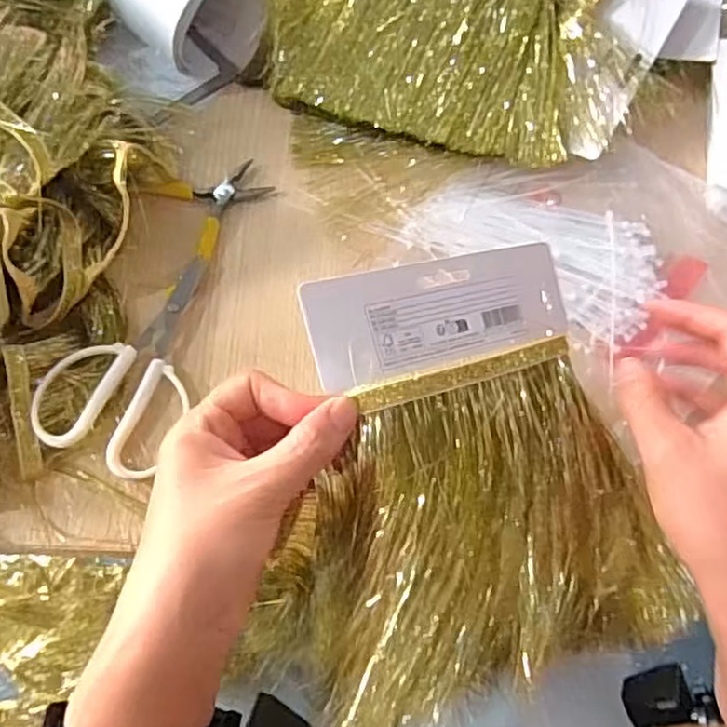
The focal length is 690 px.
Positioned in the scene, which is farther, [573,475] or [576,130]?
[576,130]

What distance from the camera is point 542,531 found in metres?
0.35

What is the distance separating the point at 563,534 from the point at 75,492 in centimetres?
27.0

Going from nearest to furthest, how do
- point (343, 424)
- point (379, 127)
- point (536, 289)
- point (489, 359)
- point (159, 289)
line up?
point (343, 424) → point (489, 359) → point (536, 289) → point (159, 289) → point (379, 127)

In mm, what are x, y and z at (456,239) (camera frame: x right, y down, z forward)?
(63, -84, 467)

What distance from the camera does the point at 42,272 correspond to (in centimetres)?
41.0

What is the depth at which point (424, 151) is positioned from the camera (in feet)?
1.61

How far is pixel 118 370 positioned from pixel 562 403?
25.9cm

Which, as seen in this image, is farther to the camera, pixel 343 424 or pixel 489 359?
pixel 489 359

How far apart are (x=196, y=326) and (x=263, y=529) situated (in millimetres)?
185

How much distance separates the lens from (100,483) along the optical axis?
39.3cm

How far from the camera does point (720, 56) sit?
515 mm

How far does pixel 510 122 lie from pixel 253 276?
0.21 metres

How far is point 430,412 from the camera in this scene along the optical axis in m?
0.33

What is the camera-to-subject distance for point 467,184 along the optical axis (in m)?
0.48

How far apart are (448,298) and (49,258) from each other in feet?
0.82

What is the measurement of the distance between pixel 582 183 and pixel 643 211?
46 millimetres

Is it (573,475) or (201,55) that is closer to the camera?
(573,475)

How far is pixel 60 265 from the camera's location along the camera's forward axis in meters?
0.42

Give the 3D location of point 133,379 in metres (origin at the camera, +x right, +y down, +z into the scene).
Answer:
(-0.141, 0.010, 0.418)

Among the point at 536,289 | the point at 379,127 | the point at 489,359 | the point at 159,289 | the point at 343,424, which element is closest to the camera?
the point at 343,424

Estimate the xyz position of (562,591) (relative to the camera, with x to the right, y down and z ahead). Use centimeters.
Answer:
(10.2, 11.7, 35.8)

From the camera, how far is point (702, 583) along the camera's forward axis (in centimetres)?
31.0
